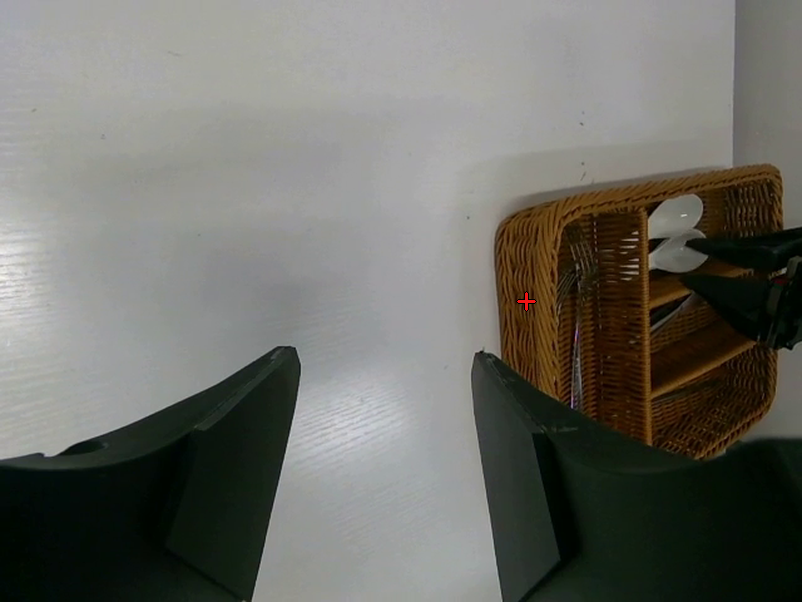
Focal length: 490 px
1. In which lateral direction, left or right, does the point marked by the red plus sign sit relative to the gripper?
right
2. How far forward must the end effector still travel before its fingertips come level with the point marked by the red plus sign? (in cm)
15.3cm
